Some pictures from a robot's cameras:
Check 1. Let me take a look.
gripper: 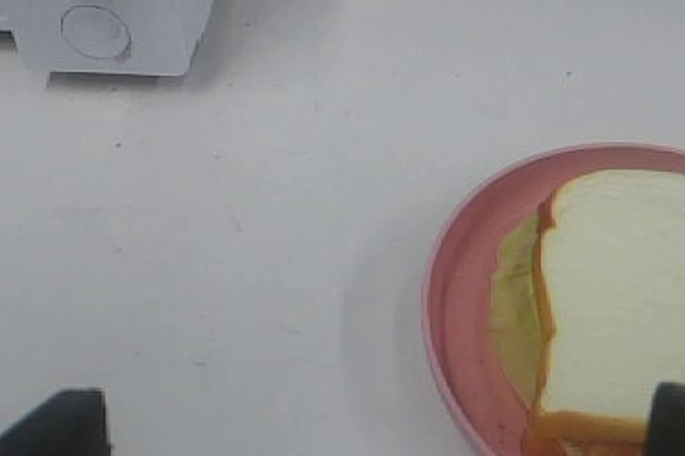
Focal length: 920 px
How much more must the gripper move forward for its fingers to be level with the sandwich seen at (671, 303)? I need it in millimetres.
Looks like 235 mm.
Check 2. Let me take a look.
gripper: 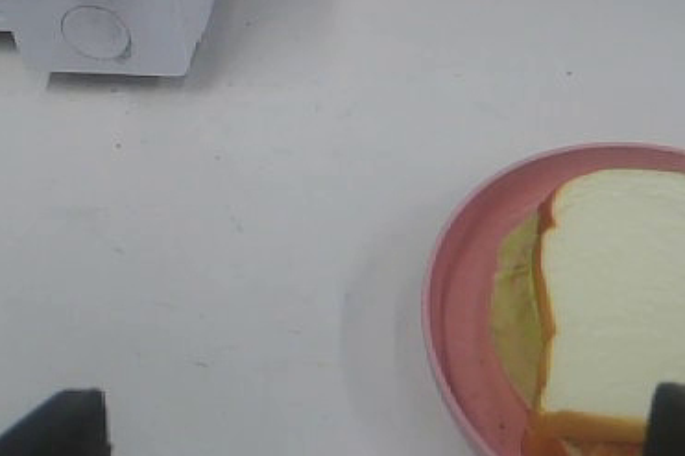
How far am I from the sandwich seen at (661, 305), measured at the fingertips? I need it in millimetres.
I estimate 281 mm.
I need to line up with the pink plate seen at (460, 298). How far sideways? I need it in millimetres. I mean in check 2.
Roughly 45 mm to the right for the pink plate seen at (460, 298).
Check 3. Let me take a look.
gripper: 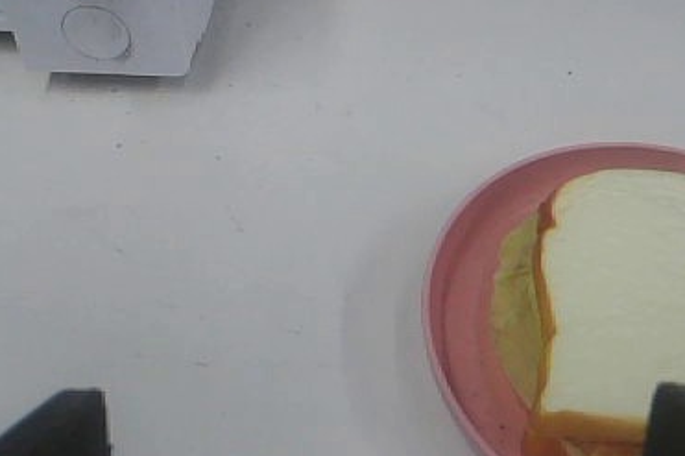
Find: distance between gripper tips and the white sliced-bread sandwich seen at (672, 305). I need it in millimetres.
Around 283 mm to the white sliced-bread sandwich seen at (672, 305).
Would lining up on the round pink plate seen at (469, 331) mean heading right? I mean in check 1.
yes
